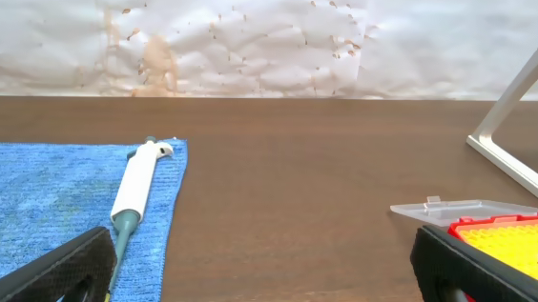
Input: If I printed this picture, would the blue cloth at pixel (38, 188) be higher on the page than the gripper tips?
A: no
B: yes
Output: B
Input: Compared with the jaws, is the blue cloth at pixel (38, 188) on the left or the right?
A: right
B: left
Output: B
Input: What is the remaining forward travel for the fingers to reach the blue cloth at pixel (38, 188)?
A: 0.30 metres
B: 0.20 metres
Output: B
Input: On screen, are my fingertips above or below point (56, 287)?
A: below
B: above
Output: B
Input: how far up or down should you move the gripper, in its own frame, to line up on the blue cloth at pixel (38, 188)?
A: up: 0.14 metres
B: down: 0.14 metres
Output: B
